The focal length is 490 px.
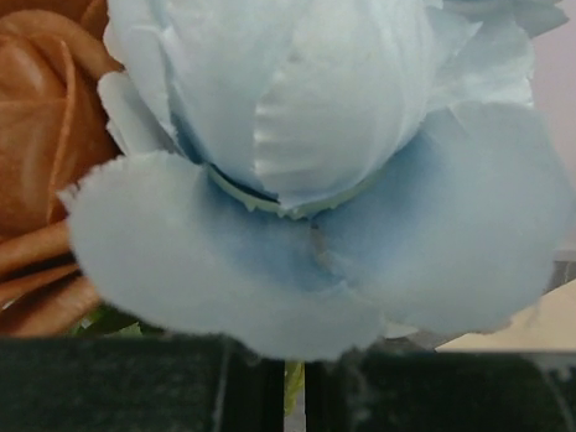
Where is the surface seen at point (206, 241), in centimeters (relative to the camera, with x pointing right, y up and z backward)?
(-1.2, -0.4, -7.1)

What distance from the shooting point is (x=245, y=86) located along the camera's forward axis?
0.204 ft

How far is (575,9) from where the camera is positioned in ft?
1.48

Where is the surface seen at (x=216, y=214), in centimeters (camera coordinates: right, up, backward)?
(-1.1, 0.0, -7.3)

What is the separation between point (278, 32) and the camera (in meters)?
0.06

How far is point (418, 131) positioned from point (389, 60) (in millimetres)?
14

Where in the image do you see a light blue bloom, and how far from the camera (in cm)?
[322, 140], 6.5 cm

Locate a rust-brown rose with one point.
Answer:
(0, 140)

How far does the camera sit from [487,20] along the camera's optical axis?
78mm

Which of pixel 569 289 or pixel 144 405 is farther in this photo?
pixel 569 289

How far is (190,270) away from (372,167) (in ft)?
0.10

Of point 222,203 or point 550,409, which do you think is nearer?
point 550,409

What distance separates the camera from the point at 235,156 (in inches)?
2.68

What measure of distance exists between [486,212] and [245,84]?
1.43 inches

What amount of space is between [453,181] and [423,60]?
0.059ft

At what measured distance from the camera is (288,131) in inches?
2.53

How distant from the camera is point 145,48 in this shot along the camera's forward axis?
68mm

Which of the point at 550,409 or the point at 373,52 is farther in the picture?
the point at 373,52

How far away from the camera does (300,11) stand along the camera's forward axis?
0.06m
